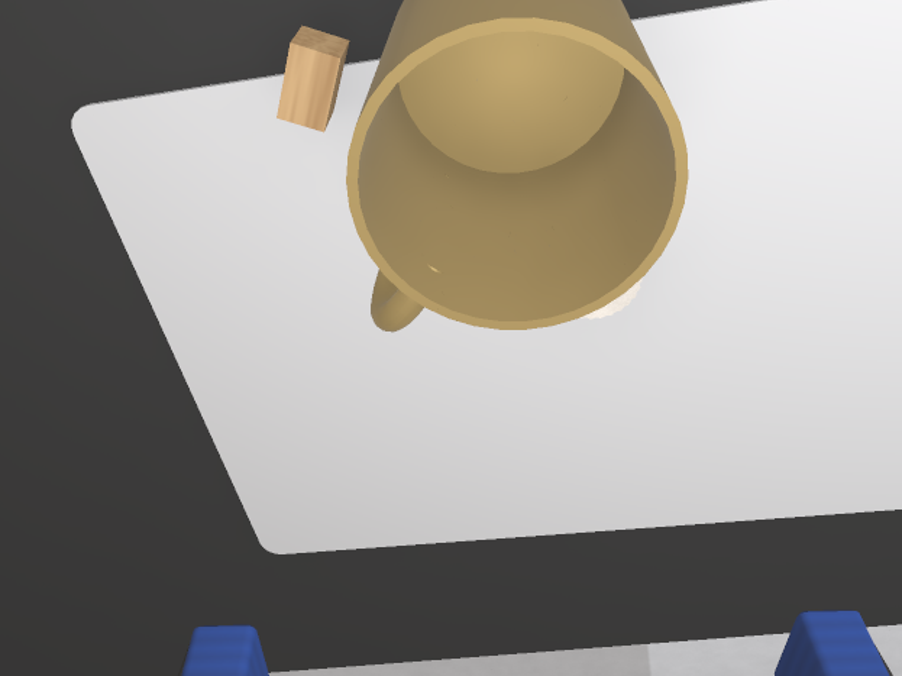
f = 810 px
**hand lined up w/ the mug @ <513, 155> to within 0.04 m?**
Yes

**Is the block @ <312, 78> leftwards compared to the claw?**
Yes

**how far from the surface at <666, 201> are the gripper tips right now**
~0.132 m

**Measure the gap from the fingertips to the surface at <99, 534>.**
~0.406 m

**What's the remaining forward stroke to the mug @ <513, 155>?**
~0.218 m

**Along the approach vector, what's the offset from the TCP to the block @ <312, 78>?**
~0.207 m

